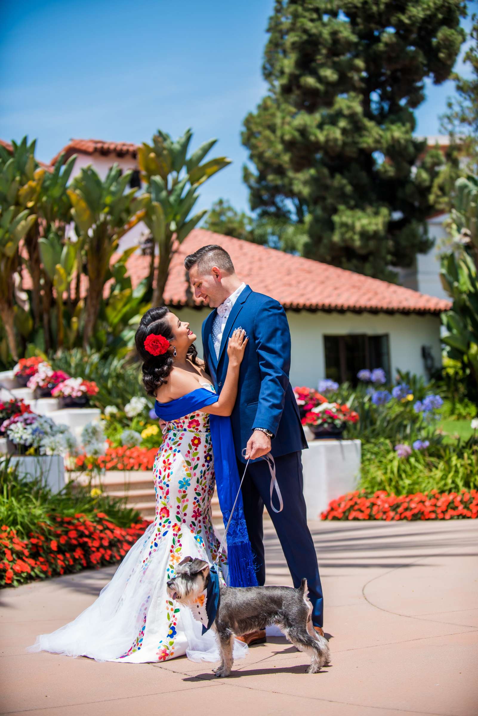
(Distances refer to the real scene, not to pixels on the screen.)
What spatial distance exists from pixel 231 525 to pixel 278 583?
5.76 ft

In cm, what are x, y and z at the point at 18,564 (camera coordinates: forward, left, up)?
(531, 168, -157)

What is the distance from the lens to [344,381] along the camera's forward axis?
18203 mm

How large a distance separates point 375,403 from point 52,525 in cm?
546

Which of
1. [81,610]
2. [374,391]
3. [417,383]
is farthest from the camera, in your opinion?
[417,383]

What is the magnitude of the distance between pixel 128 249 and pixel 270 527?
804 cm

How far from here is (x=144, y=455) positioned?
380 inches

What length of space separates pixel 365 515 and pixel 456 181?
7073 millimetres

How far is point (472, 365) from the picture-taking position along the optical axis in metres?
15.4

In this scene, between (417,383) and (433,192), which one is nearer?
(417,383)

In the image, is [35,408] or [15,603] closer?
[15,603]

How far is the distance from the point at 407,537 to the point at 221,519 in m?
2.29

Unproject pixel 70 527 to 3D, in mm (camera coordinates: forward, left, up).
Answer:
(5832, 1402, -1412)

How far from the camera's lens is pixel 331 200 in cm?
2511

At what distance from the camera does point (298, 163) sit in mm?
26109

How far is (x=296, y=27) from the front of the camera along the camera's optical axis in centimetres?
2584

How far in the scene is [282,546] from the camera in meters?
3.48

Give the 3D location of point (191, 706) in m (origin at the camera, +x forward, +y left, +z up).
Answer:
(2.75, 0.19, -1.37)

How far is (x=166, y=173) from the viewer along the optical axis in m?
13.0

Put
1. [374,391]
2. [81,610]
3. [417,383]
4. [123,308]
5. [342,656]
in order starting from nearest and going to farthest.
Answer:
[342,656], [81,610], [374,391], [123,308], [417,383]

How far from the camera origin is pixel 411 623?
378cm

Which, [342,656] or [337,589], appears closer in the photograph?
[342,656]

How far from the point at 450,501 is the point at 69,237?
891cm
